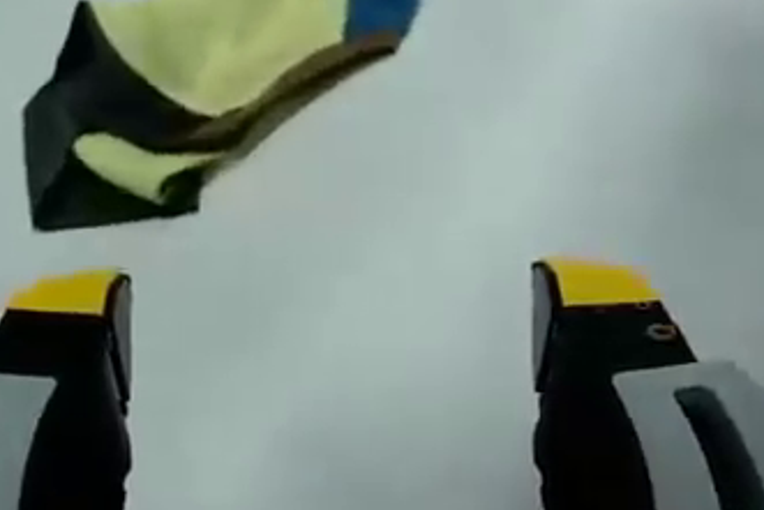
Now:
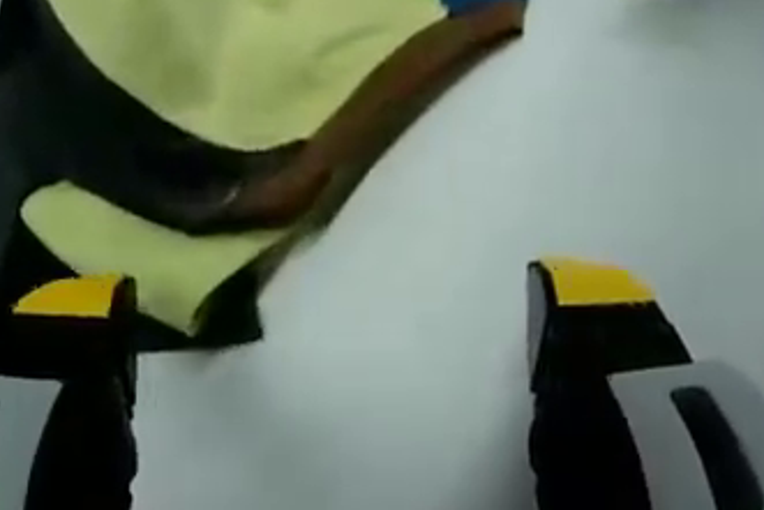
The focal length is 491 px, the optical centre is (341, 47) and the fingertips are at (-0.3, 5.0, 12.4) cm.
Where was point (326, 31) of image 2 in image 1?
[267, 53]
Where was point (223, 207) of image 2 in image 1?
[189, 139]
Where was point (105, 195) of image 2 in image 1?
[124, 136]
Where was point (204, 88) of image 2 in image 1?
[191, 83]
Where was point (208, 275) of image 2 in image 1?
[171, 168]
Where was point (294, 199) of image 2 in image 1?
[229, 136]
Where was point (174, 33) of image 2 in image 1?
[174, 57]
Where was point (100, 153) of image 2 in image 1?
[126, 113]
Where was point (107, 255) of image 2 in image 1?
[119, 162]
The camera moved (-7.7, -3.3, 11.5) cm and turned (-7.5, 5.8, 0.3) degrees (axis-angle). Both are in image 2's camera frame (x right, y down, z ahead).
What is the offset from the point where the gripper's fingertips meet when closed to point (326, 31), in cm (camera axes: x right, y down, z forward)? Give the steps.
In image 1: (267, 53)
Lens distortion: small
Corrected for the turn = (267, 53) rotated by (7.5, -5.8, -0.3) degrees = (214, -12)
Disparity in x = 214 - 326 = -112 px
Pixels from centre = 214 - 341 = -127 px
Depth = (focal length × move right - pixels from centre × move ahead) / disparity = (491 × (-7.7) - (-127) × 11.5) / (-112) = (-3780.7 - (-1460.5)) / (-112) = -2320.2 / (-112) = 20.7 cm
Right of the camera = (x - centre x) × depth / focal length = (326 - 341) × 20.7 / 491 = -0.6 cm
Down from the camera = (y - centre y) × depth / focal length = (31 - 47) × 20.7 / 491 = -0.7 cm
From the fingertips = (right, down, depth) - fingertips = (-0.6, -0.7, 20.7) - (-0.3, 5.0, 12.4) = (-0.3, -5.7, 8.3) cm
Between the fingers? no
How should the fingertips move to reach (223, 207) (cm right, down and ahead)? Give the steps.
In image 1: (189, 139)
Lens distortion: small
Corrected for the turn = (189, 139) rotated by (7.5, -5.8, -0.3) degrees = (136, 77)
Disparity in y = 77 - 207 = -130 px
Pixels from centre = 77 - 47 = 30 px
Depth = (focal length × move down - pixels from centre × move ahead) / disparity = (491 × (-3.3) - 30 × 11.5) / (-130) = (-1620.3 - 345) / (-130) = -1965.3 / (-130) = 15.1 cm
Right of the camera ≈ -3.9 cm
Down from the camera ≈ 5.2 cm
From the fingertips = (right, down, depth) - fingertips = (-3.9, 5.2, 15.1) - (-0.3, 5.0, 12.4) = (-3.6, 0.2, 2.7) cm
Between the fingers? no
